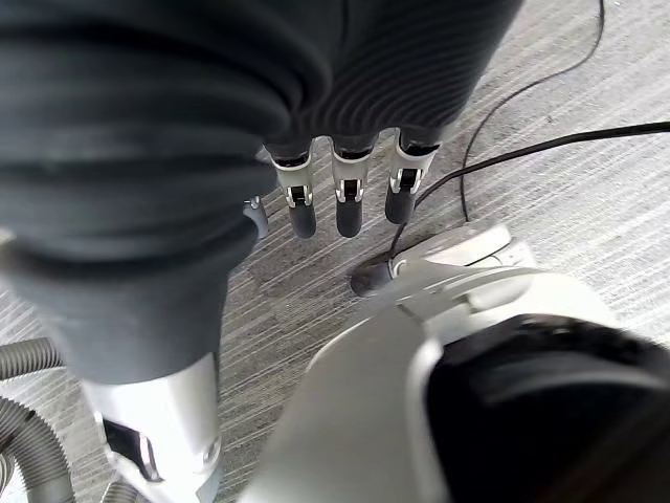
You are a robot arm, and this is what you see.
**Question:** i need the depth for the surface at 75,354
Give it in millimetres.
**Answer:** About 64 millimetres.

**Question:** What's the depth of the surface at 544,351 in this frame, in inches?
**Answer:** Its depth is about 5.0 inches.

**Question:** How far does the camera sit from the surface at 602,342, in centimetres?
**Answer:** Approximately 12.2 centimetres.

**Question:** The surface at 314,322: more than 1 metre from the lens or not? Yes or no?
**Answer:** No

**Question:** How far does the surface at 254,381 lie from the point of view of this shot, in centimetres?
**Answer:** It's 73.8 centimetres away.

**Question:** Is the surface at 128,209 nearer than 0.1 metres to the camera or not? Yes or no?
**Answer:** Yes

